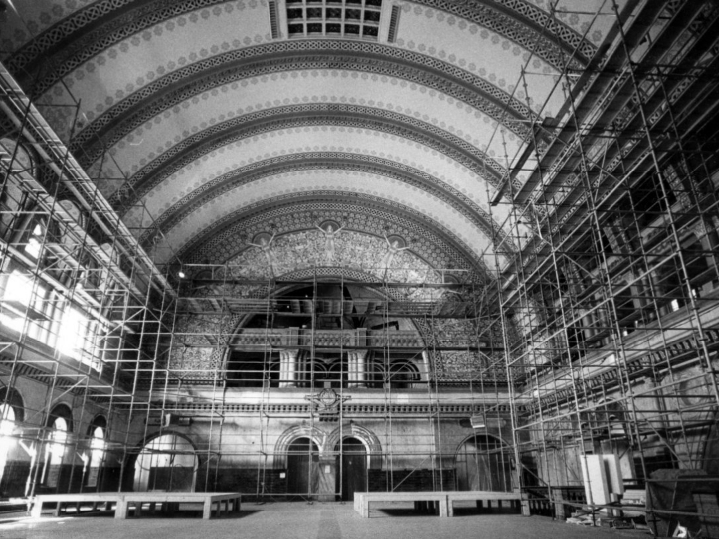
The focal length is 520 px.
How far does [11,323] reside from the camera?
1017 cm

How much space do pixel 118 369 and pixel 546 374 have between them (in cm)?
1106

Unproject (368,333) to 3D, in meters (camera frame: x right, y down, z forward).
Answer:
(0.28, 1.93, 15.61)

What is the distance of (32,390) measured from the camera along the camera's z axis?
10.4m

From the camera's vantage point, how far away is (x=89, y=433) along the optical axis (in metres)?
12.8

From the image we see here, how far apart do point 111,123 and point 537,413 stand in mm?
12723

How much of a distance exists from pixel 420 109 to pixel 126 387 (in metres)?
11.2

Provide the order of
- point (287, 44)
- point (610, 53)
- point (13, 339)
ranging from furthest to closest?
1. point (287, 44)
2. point (13, 339)
3. point (610, 53)

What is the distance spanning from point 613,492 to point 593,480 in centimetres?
32

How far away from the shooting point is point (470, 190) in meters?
14.0

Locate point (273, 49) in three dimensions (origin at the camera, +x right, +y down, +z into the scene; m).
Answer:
(-1.88, -4.81, 11.23)

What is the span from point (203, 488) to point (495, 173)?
11115 mm

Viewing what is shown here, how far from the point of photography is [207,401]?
1444cm

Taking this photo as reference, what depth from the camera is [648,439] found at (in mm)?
8830

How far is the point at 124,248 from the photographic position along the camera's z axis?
1311 centimetres

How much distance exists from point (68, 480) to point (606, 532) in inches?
438

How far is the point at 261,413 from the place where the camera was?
13.5 metres

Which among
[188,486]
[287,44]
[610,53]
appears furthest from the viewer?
[188,486]

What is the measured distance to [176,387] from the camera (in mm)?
14544

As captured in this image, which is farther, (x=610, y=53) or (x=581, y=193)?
(x=581, y=193)

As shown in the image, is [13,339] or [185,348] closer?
[13,339]

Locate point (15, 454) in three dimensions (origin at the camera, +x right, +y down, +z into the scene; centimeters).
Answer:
(-664, 358, 986)
